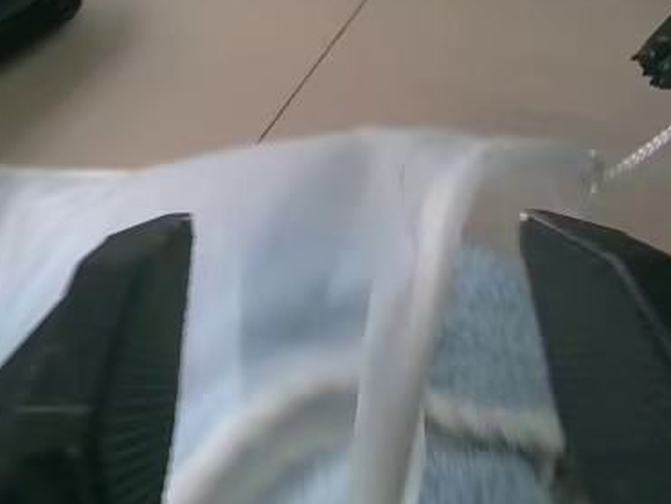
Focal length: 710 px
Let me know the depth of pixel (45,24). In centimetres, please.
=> 34.3 cm
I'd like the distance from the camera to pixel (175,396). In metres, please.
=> 0.085 m
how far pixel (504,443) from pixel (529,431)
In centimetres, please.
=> 0.9 cm
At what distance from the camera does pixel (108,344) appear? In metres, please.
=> 0.067 m
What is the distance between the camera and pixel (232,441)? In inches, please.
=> 7.2 in
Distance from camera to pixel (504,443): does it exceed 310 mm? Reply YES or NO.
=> NO
